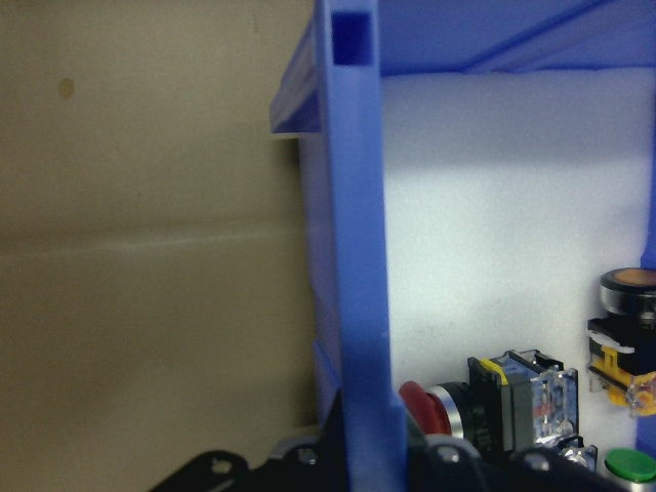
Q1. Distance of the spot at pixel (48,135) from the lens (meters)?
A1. Roughly 0.228 m

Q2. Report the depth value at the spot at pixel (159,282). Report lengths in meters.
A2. Roughly 0.246 m

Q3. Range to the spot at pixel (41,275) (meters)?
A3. Roughly 0.237 m

